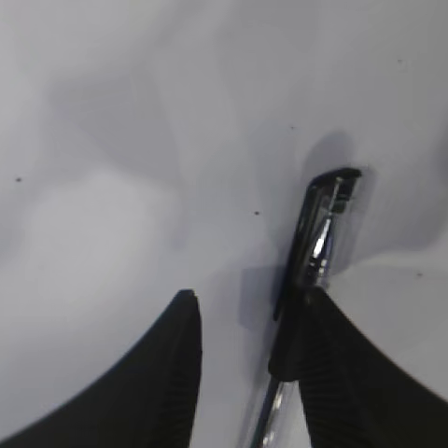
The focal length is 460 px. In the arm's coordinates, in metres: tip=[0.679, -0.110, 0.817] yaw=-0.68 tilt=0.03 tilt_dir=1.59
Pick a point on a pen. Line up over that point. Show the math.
Pen: at (315, 250)
Going straight down, the gripper lands at: (245, 260)
Error right in the image ≈ 0.019 m
Error up in the image ≈ 0.008 m
Image right, in the arm's axes = (cos(yaw), sin(yaw)) = (cos(-0.68), sin(-0.68)) = (0.778, -0.629)
Image up, in the arm's axes = (-sin(yaw), cos(yaw)) = (0.629, 0.778)
Move = error right × image right + error up × image up = 0.019 × (0.778, -0.629) + 0.008 × (0.629, 0.778) = (0.020, -0.006) m
New position = tip + move = (0.679, -0.110) + (0.020, -0.006) = (0.699, -0.116) m
Distance to move = √(0.020² + (-0.006)²) = 0.021 m
Lined up before the move (within 0.02 m)? 0.021 ≥ 0.02, so no
